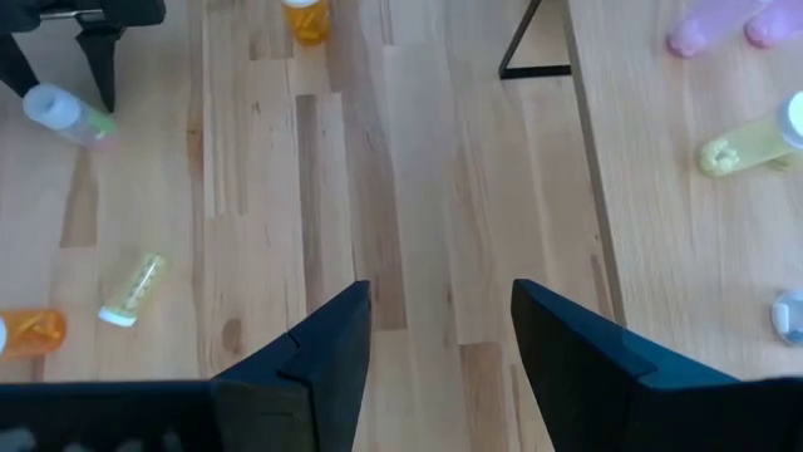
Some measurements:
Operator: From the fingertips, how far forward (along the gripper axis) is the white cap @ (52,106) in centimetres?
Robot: 24.3
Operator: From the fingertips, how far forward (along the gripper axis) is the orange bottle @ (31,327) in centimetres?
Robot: 16.8
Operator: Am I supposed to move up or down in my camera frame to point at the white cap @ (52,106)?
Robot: up
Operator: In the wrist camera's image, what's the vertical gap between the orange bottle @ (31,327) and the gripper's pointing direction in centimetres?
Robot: down: 12.6
